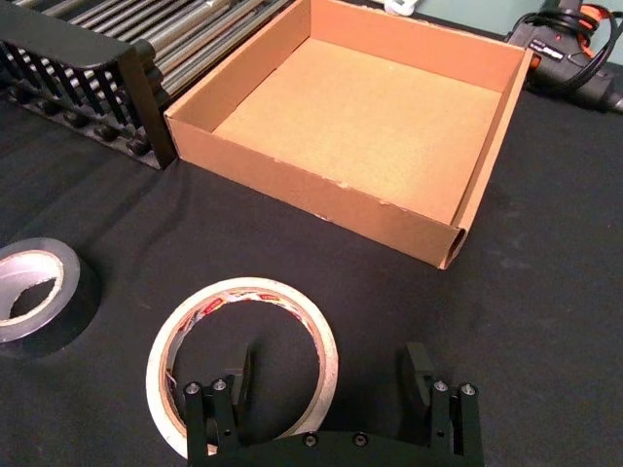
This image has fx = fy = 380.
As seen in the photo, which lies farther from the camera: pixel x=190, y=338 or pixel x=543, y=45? Of pixel x=190, y=338 and pixel x=543, y=45, the one farther from the camera is pixel x=543, y=45.
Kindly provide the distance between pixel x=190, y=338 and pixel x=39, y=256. The direct distance between pixel x=190, y=338 and pixel x=39, y=256 works out to 9.2cm.
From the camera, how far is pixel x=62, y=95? By my estimate, pixel x=62, y=95 is 28.3cm from the camera.
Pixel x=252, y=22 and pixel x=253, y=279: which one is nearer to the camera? Of the two, pixel x=252, y=22 and pixel x=253, y=279, the one nearest the camera is pixel x=253, y=279.
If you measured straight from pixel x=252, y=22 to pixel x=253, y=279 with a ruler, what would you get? Pixel x=252, y=22 and pixel x=253, y=279 sit about 21.2cm from each other.
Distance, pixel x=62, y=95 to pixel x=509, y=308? The real-world distance between pixel x=62, y=95 and pixel x=509, y=308 is approximately 33.7cm.
